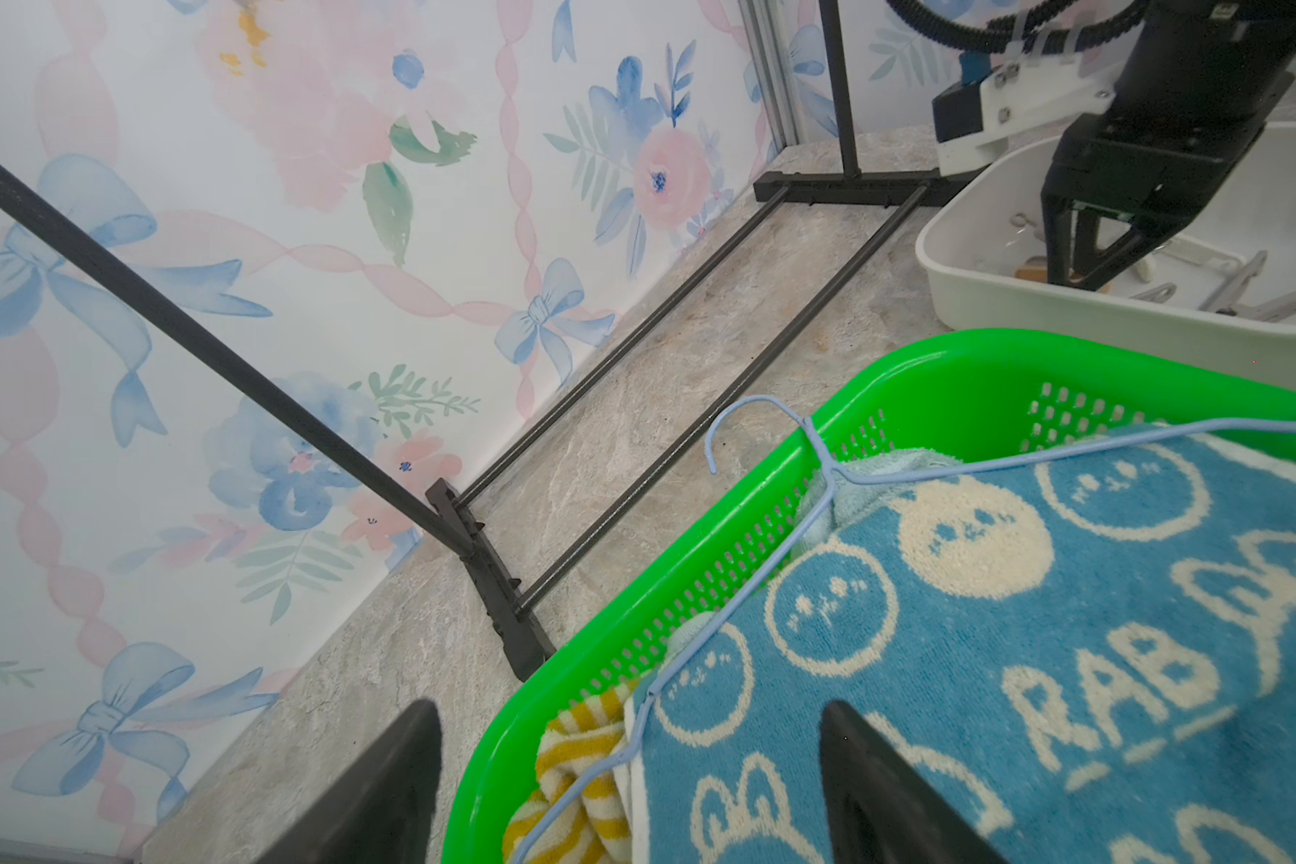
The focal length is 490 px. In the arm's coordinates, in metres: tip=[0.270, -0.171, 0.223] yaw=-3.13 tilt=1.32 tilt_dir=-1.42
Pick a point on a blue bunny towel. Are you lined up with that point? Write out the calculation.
Blue bunny towel: pixel (1077, 626)
Where the gripper would land, going straight down: (787, 830)
Error right in the picture ≈ 0.103 m
Error up in the picture ≈ 0.041 m
Picture right, in the arm's axes = (cos(yaw), sin(yaw)) = (cos(-3.13), sin(-3.13)) = (-1.000, -0.012)
Picture up, in the arm's axes = (-sin(yaw), cos(yaw)) = (0.012, -1.000)
Move = error right × picture right + error up × picture up = 0.103 × (-1.000, -0.012) + 0.041 × (0.012, -1.000) = (-0.103, -0.042) m
Goal = tip + move = (0.270, -0.171) + (-0.103, -0.042) = (0.167, -0.213) m
Distance to move = √((-0.103)² + (-0.042)²) = 0.111 m
Lined up (within 0.02 m)? 0.111 ≥ 0.02, so no
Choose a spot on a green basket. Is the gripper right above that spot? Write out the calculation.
Green basket: pixel (985, 393)
Where the gripper would land, going straight down: (787, 830)
Error right in the picture ≈ 0.137 m
Error up in the picture ≈ 0.172 m
Picture right, in the arm's axes = (cos(yaw), sin(yaw)) = (cos(-3.13), sin(-3.13)) = (-1.000, -0.012)
Picture up, in the arm's axes = (-sin(yaw), cos(yaw)) = (0.012, -1.000)
Move = error right × picture right + error up × picture up = 0.137 × (-1.000, -0.012) + 0.172 × (0.012, -1.000) = (-0.135, -0.174) m
Goal = tip + move = (0.270, -0.171) + (-0.135, -0.174) = (0.135, -0.345) m
Distance to move = √((-0.135)² + (-0.174)²) = 0.220 m
Lined up (within 0.02 m)? 0.220 ≥ 0.02, so no
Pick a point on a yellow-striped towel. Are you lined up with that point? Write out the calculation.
Yellow-striped towel: pixel (584, 840)
Where the gripper would land, going straight down: (787, 830)
Error right in the picture ≈ -0.100 m
Error up in the picture ≈ 0.010 m (as if seen from straight overhead; perspective puts the point's pixel below the landing spot)
Picture right, in the arm's axes = (cos(yaw), sin(yaw)) = (cos(-3.13), sin(-3.13)) = (-1.000, -0.012)
Picture up, in the arm's axes = (-sin(yaw), cos(yaw)) = (0.012, -1.000)
Move = error right × picture right + error up × picture up = -0.100 × (-1.000, -0.012) + 0.010 × (0.012, -1.000) = (0.100, -0.009) m
Goal = tip + move = (0.270, -0.171) + (0.100, -0.009) = (0.370, -0.180) m
Distance to move = √(0.100² + (-0.009)²) = 0.100 m
Lined up (within 0.02 m)? 0.100 ≥ 0.02, so no
